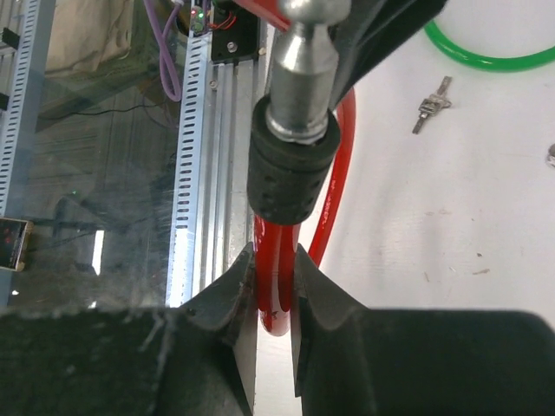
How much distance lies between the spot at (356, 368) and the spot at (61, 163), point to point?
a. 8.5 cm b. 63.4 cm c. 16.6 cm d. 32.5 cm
b
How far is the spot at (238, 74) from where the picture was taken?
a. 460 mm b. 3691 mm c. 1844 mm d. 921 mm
a
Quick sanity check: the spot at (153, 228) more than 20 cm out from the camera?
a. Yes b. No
a
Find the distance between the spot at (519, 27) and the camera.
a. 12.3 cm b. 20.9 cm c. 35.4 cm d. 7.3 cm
c
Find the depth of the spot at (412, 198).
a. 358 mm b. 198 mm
a
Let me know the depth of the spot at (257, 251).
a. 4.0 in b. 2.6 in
a
